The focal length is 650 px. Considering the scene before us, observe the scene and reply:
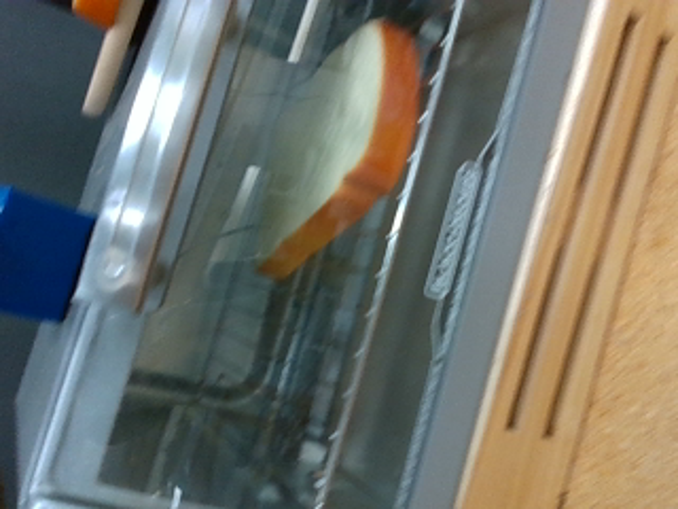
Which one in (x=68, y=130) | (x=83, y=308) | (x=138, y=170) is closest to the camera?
(x=138, y=170)

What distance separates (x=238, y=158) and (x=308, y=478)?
0.488ft

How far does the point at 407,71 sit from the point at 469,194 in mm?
64

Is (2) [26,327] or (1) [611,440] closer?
(1) [611,440]

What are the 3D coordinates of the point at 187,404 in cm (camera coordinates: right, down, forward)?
(-7.3, 6.8, 29.4)

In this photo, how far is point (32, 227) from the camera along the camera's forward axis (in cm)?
27.6

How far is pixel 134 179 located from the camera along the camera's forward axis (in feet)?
0.721

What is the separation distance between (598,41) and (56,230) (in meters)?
0.268

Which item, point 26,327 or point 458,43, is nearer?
point 458,43

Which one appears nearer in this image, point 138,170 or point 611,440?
point 138,170

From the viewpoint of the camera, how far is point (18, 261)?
0.274 metres

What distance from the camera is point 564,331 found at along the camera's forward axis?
0.328 m

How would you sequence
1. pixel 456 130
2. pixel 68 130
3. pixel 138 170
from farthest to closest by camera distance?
pixel 68 130 → pixel 456 130 → pixel 138 170

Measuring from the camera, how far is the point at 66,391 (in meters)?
0.256

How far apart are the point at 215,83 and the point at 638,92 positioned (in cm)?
21.7

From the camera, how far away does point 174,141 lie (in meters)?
0.221

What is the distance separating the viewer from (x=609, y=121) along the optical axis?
1.078 feet

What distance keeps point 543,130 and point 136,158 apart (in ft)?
0.634

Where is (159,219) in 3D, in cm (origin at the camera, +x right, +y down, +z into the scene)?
(-6.5, -1.2, 22.2)

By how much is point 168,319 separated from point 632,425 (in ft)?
0.731

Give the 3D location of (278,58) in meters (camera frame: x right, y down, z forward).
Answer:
(-0.033, -0.089, 0.297)

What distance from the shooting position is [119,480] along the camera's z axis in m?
0.262

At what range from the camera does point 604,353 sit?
1.112 ft
